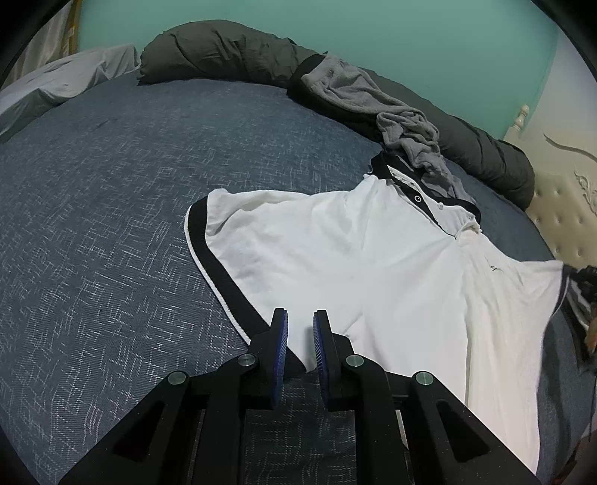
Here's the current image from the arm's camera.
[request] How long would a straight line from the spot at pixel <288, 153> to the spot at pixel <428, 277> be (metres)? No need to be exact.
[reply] Roughly 0.24 m
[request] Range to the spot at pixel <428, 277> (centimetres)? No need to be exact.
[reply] Roughly 21 cm
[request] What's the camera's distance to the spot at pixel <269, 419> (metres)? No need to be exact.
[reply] Roughly 0.11 m
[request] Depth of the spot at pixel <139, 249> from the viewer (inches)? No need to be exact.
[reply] Roughly 6 in
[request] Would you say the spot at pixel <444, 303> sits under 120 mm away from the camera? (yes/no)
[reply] No
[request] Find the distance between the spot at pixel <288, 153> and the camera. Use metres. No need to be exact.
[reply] Roughly 0.30 m
